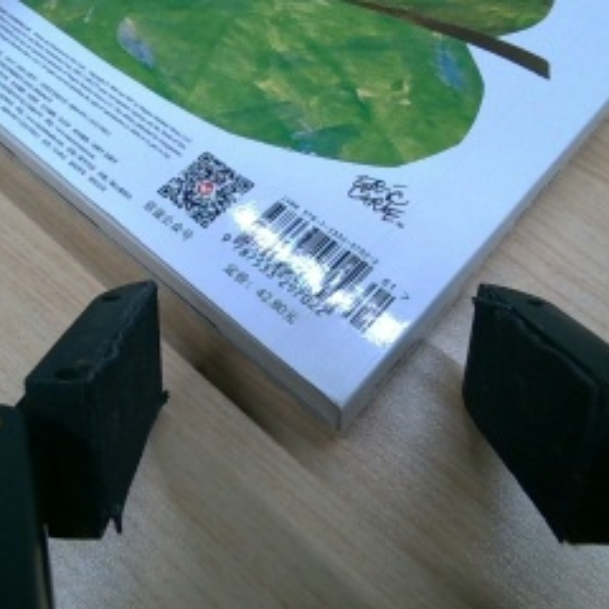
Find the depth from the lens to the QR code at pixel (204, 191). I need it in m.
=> About 0.100 meters from the camera.
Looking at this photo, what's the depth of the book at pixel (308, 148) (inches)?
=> It's about 4.0 inches away.
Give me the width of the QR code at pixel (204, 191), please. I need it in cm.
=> My estimate is 1.1 centimeters.
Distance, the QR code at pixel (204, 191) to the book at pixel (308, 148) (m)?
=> Roughly 0.021 meters.
